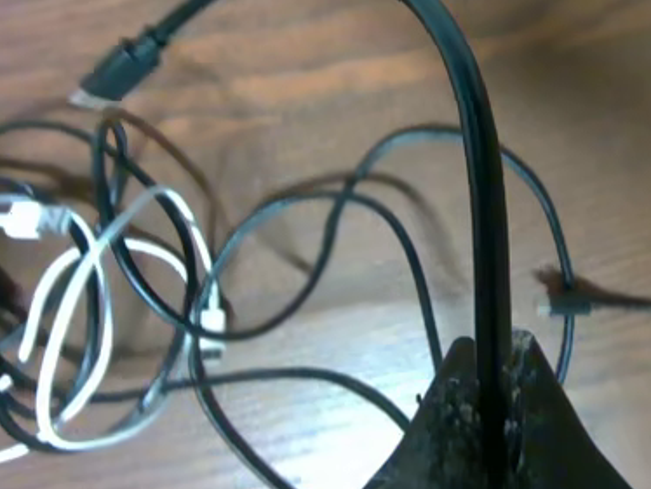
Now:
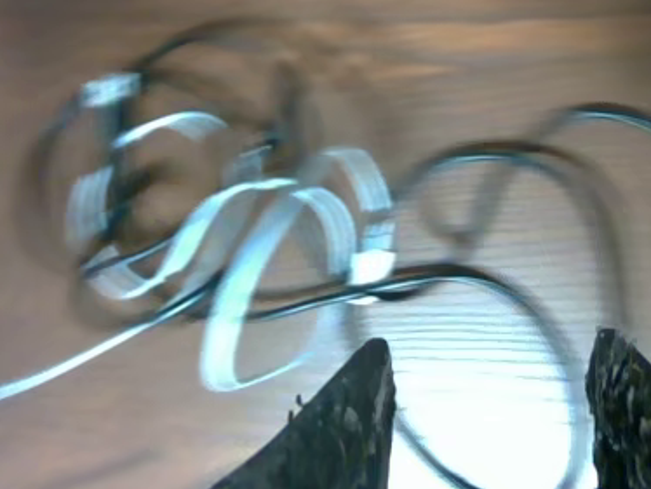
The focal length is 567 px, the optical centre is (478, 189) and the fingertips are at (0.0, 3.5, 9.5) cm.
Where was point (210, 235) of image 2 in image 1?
[50, 315]
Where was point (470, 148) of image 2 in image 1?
[301, 189]
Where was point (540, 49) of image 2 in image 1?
[358, 87]
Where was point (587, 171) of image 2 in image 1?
[408, 191]
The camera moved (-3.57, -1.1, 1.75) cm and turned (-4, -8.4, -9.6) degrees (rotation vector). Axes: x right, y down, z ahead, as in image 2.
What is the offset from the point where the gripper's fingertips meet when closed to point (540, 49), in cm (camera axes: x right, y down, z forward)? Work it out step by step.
Match in image 1: (358, 87)
Lens distortion: small
With the camera's turn undone = (358, 87) rotated by (4, 8.4, 9.6) degrees = (463, 36)
Parallax in x = 463 - 540 = -77 px
Pixels from centre = 463 - 478 = -15 px
Depth = (focal length × move right - pixels from centre × move ahead) / parallax = (567 × (-3.57) - (-15) × 1.75) / (-77) = (-2024.19 - (-26.25)) / (-77) = -1997.94 / (-77) = 25.9 cm
Right of the camera = (x - centre x) × depth / focal length = (540 - 478) × 25.9 / 567 = 2.8 cm
Down from the camera = (y - centre y) × depth / focal length = (49 - 189) × 25.9 / 567 = -6.4 cm
From the fingertips = (right, down, depth) - fingertips = (2.8, -6.4, 25.9) - (0.0, 3.5, 9.5) = (2.8, -9.9, 16.4) cm
Would closing now pinch that exact spot? no
